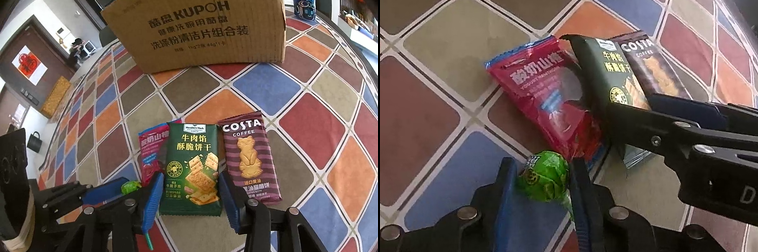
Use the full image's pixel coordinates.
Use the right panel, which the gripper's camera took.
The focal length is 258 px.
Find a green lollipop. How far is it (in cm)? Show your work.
Position in the image: (543, 177)
Opposite edges: (543, 202), (566, 160)
Size in the image = √((566 − 543)² + (202 − 160)²) = 48 px
Real size ≈ 2.2 cm
Depth = focal length × real size / size in the image = 258 × 2.2 / 48 = 11.8 cm
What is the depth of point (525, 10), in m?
0.183
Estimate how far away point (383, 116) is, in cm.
12.2
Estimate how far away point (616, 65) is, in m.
0.150
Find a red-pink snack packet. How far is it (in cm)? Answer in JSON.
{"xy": [545, 95], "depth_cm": 13.5}
